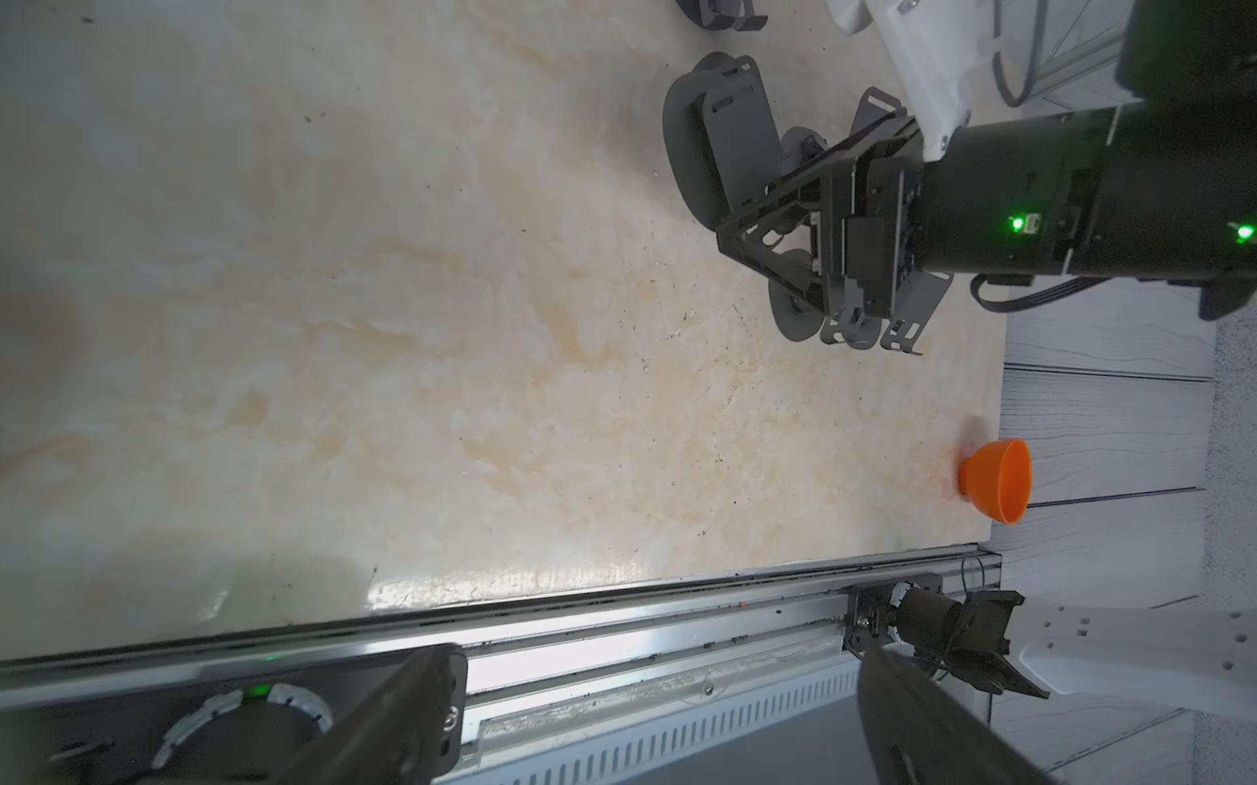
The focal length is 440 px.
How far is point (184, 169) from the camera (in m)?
0.206
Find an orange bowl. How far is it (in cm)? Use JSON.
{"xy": [997, 475], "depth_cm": 57.4}
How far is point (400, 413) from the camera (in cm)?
25.6
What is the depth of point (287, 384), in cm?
22.9
